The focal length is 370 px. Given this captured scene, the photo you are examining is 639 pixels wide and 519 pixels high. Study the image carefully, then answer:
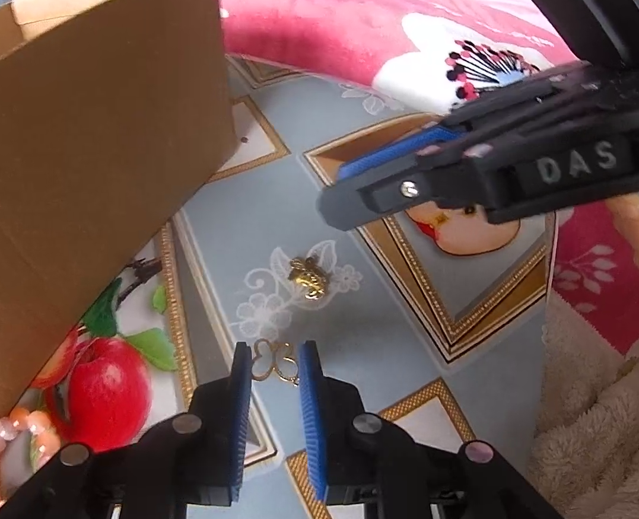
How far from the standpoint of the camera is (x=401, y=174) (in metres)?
0.114

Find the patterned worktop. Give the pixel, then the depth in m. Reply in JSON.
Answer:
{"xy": [388, 320], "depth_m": 0.146}

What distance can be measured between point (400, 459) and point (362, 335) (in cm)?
7.6

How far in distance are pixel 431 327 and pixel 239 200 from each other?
109 mm

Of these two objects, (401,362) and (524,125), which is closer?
(524,125)

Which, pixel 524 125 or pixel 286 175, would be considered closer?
pixel 524 125

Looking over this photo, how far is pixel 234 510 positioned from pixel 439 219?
15.7 centimetres

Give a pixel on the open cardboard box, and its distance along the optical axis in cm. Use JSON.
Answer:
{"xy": [32, 225], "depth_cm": 9.1}

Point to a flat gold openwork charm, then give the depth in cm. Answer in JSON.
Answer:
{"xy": [273, 365], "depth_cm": 13.1}

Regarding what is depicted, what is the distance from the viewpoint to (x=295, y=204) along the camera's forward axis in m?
0.178

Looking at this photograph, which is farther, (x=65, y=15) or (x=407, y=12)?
(x=407, y=12)

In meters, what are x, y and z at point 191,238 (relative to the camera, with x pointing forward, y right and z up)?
(0.162, -0.060, 0.010)

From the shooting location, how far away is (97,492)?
5.3 cm

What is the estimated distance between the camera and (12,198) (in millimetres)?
79

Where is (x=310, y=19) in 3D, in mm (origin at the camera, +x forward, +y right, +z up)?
(290, -1, 225)

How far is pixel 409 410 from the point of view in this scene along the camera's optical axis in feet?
0.408

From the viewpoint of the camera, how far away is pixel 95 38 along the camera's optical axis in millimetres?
80

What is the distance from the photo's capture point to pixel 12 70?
6.0 cm

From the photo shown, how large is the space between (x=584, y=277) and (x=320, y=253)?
275 millimetres

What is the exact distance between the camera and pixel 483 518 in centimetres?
4.9
